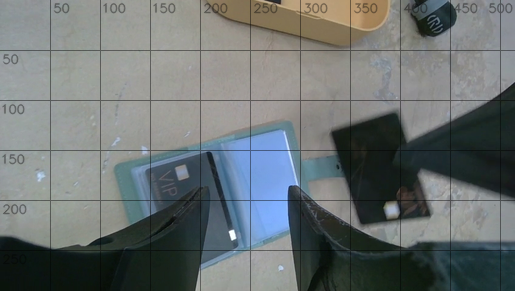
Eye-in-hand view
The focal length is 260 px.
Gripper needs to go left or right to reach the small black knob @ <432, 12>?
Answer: Right.
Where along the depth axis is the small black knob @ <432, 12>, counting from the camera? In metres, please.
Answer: 0.309 m.
